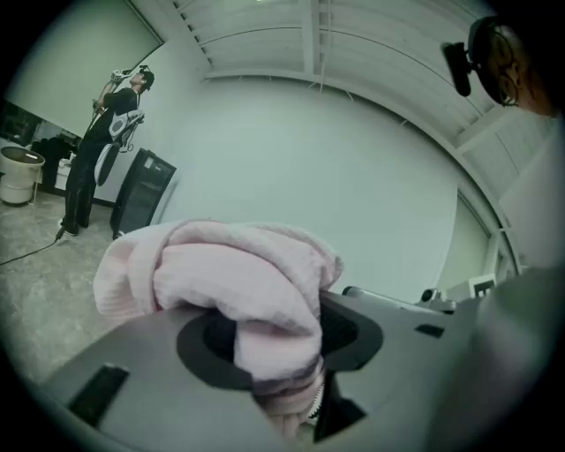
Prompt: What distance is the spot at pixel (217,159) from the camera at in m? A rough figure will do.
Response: approximately 1.3m

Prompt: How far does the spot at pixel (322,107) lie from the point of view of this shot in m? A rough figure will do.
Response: approximately 1.2m

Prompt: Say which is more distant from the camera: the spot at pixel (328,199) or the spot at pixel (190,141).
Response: the spot at pixel (190,141)

